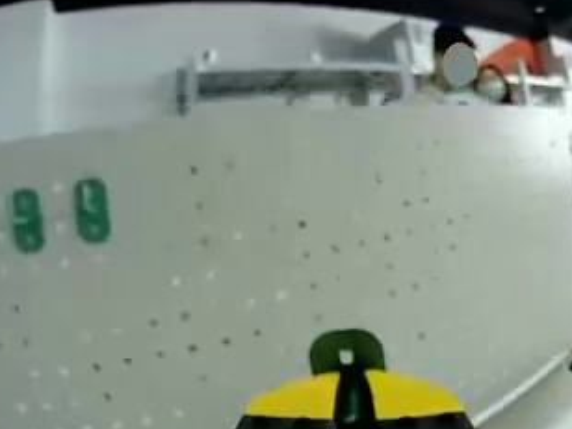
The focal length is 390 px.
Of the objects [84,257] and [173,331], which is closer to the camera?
[84,257]

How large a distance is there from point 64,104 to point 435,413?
2802 mm

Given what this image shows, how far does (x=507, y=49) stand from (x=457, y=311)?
14.271 feet

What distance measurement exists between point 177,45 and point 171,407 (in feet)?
8.734

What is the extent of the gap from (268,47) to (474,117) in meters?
2.574

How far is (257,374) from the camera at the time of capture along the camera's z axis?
0.972 feet

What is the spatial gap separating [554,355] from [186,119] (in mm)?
551

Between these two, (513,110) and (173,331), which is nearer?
(173,331)

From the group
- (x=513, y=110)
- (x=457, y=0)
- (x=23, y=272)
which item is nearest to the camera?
(x=23, y=272)

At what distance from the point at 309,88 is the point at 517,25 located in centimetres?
274.9

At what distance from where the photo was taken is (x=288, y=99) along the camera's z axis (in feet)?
9.177

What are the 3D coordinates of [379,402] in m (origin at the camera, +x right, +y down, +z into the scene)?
(0.021, 0.046, 0.086)

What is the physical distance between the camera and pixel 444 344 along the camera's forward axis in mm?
363

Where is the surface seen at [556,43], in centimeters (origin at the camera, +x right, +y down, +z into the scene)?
(329.7, -211.5, 371.6)

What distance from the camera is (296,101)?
281.8 cm

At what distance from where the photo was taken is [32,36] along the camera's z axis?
2056mm

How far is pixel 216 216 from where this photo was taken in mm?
286

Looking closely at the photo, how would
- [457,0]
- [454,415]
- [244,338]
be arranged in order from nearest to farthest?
1. [454,415]
2. [244,338]
3. [457,0]

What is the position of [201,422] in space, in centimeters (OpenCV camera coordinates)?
(-7.2, 16.5, 28.0)

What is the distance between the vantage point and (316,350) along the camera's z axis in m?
0.125

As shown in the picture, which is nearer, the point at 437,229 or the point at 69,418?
the point at 69,418

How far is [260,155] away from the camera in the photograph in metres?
0.296

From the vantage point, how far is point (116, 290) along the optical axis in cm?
26.0
